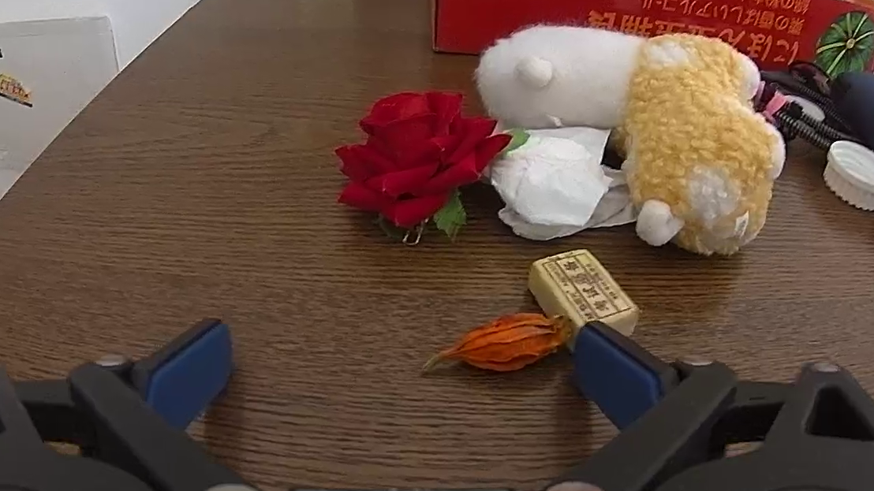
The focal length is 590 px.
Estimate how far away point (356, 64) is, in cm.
32.9
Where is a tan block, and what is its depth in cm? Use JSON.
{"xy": [584, 291], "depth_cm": 17.0}
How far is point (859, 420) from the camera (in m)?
0.068
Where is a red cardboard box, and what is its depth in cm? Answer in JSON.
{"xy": [569, 3], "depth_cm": 31.9}
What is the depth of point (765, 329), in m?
0.170
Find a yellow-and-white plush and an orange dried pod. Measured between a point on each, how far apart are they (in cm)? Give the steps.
Yellow-and-white plush: pixel (695, 145), depth ≈ 18.0 cm
Orange dried pod: pixel (506, 344), depth ≈ 15.7 cm
Gap in the image plane ≈ 8.9 cm
Depth gap = 18.0 − 15.7 = 2.3 cm
Total distance = √(gap in the image plane² + depth gap²) = √(8.9² + 2.3²) = 9.2 cm
